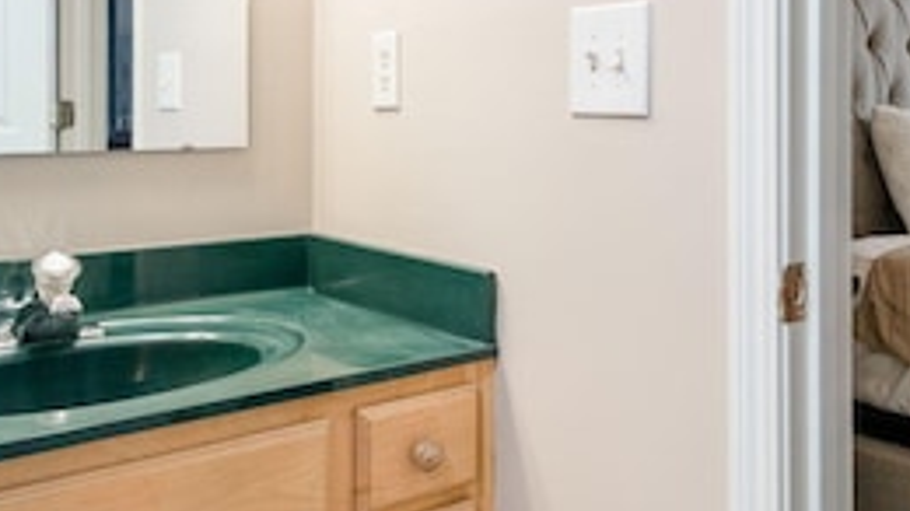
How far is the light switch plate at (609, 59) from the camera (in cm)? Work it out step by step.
Opposite edges: (610, 2), (610, 118)
Real size ≈ 13.5 cm
Apparent size = 118 − 2 = 116 px
Focal length ≈ 940 px
Depth = focal length × real size / apparent size = 940 × 13.5 / 116 = 109.4 cm
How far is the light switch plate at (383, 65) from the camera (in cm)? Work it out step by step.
Opposite edges: (385, 29), (386, 112)
Real size ≈ 13.3 cm
Apparent size = √((386 − 385)² + (112 − 29)²) = 83 px
Depth = focal length × real size / apparent size = 940 × 13.3 / 83 = 150.6 cm
